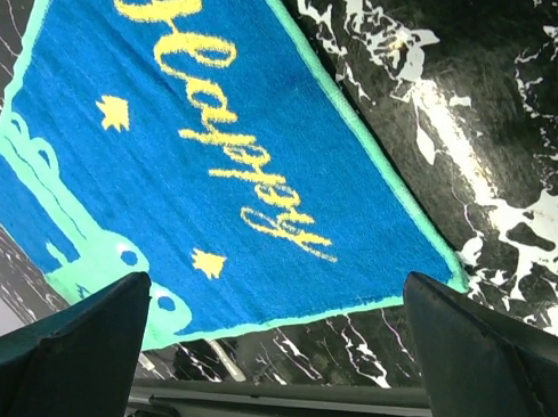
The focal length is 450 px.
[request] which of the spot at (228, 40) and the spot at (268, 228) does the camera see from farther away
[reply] The spot at (268, 228).
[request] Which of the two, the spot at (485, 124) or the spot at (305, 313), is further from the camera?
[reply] The spot at (305, 313).
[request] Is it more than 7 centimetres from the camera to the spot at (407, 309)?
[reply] Yes.
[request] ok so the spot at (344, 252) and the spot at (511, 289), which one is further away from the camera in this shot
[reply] The spot at (344, 252).
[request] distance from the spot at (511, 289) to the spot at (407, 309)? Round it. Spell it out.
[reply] Eight centimetres.
